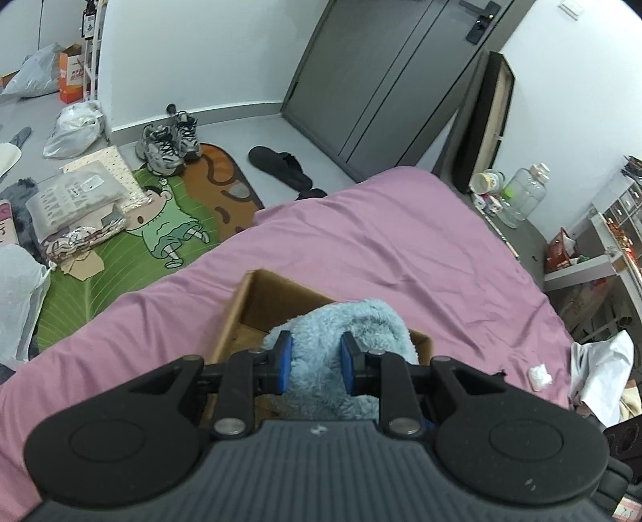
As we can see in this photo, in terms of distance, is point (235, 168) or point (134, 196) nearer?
point (134, 196)

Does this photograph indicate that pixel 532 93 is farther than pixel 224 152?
No

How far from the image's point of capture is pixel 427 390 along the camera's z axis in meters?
0.09

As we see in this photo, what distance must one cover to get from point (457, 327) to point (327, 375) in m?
0.30

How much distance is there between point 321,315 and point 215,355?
69mm

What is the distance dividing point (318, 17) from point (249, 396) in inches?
60.40

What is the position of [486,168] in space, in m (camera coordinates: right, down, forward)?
(0.579, -0.340, 0.867)

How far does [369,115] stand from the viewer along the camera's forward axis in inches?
45.97

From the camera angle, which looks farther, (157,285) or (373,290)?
(373,290)

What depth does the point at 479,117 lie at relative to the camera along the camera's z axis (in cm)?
60.7

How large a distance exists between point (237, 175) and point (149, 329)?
0.93 meters

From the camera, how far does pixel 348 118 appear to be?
4.048ft

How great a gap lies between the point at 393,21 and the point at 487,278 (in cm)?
108.9

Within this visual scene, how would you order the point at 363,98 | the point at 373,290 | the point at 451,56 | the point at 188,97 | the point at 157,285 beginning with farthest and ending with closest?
1. the point at 363,98
2. the point at 188,97
3. the point at 451,56
4. the point at 373,290
5. the point at 157,285

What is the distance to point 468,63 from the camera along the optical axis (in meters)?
0.79

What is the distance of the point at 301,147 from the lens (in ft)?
4.37

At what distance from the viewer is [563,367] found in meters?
0.42

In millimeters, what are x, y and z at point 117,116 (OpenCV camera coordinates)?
(-744, -563, 823)

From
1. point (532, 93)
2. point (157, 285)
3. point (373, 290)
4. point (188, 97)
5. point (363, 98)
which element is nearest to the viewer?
point (157, 285)

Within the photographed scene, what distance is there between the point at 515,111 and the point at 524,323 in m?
0.79

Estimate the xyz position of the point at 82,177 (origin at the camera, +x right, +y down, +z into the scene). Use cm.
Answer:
(-74.6, -28.8, 70.0)

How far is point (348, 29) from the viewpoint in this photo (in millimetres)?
1008

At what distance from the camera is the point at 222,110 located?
3.850 ft
